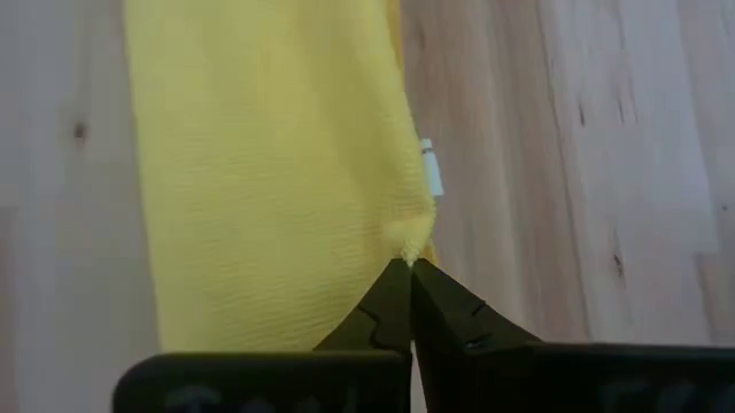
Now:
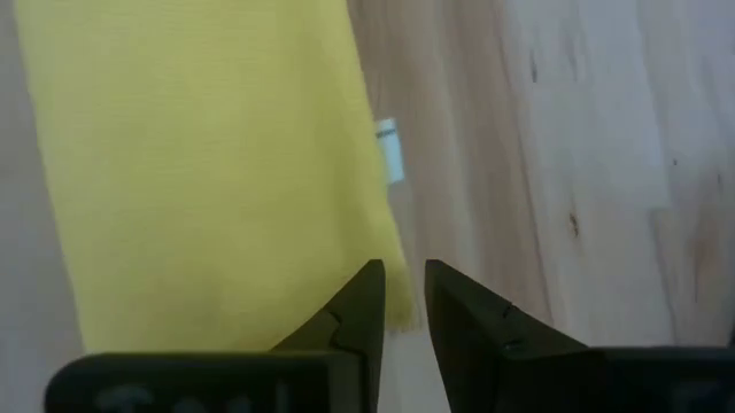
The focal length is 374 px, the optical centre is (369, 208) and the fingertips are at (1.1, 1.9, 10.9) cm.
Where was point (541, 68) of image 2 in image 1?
[589, 112]
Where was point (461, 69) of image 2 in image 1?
[511, 111]
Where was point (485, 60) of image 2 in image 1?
[535, 103]
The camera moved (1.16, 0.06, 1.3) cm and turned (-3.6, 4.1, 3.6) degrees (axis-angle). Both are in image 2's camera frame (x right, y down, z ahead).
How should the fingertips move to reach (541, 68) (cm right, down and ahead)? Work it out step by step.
Match in image 1: (589, 112)
Lens distortion: small, but the point shifts too little to triangulate reliably
Depth ≈ 17.9 cm
Right of the camera = (x - centre x) × depth / focal length = (541 - 369) × 17.9 / 374 = 8.2 cm
Down from the camera = (y - centre y) × depth / focal length = (68 - 208) × 17.9 / 374 = -6.7 cm
Offset = (right, down, depth) - fingertips = (8.2, -6.7, 17.9) - (1.1, 1.9, 10.9) = (7.1, -8.6, 7.0) cm
Between the fingers? no
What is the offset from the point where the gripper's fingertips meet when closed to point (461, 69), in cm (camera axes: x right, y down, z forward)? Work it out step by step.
Match in image 1: (511, 111)
Lens distortion: small, but the point shifts too little to triangulate reliably
Depth ≈ 16.3 cm
Right of the camera = (x - centre x) × depth / focal length = (461 - 369) × 16.3 / 374 = 4.0 cm
Down from the camera = (y - centre y) × depth / focal length = (69 - 208) × 16.3 / 374 = -6.1 cm
Offset = (right, down, depth) - fingertips = (4.0, -6.1, 16.3) - (1.1, 1.9, 10.9) = (2.9, -8.0, 5.4) cm
Between the fingers? no
